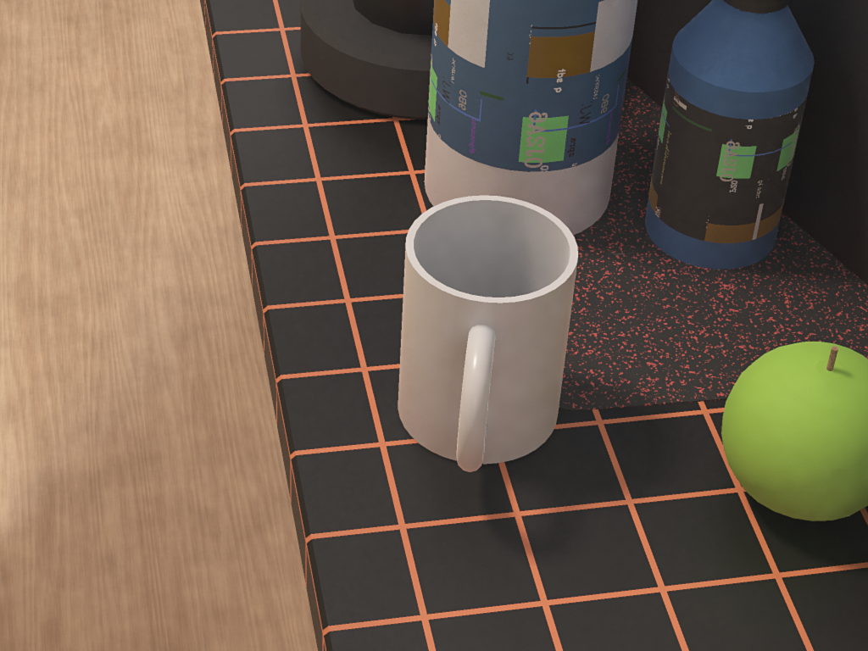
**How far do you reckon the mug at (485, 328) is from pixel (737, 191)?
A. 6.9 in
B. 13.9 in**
A

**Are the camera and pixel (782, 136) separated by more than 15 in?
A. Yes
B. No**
A

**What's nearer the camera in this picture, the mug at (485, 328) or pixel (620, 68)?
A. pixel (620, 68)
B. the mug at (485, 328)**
B

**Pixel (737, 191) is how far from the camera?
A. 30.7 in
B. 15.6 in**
A

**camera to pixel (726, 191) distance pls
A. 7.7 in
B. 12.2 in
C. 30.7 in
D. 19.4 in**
C

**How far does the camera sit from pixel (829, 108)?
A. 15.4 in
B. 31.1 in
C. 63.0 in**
B

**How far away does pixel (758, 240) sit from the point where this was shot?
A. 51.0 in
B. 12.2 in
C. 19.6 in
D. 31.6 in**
D

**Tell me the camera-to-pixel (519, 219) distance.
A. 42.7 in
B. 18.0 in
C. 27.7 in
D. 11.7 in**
C

